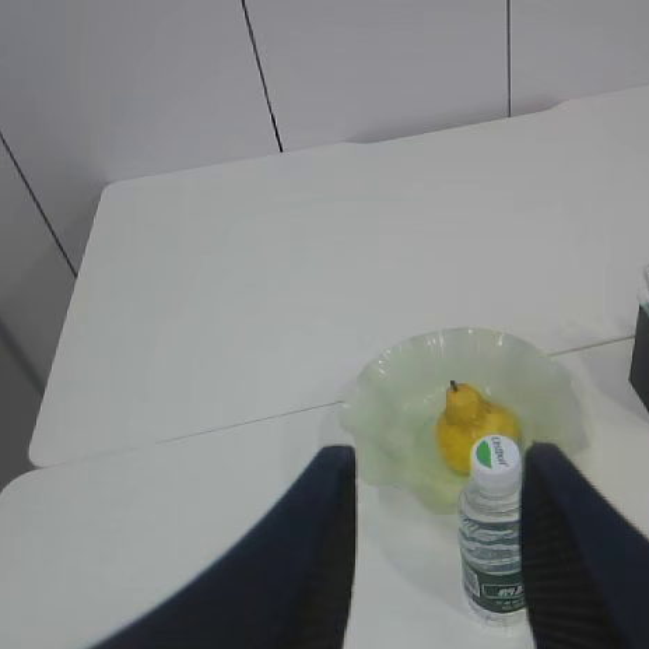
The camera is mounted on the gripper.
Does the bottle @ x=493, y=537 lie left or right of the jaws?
Right, that's it.
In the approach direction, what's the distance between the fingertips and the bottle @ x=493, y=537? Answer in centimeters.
The bottle @ x=493, y=537: 26.8 centimeters.
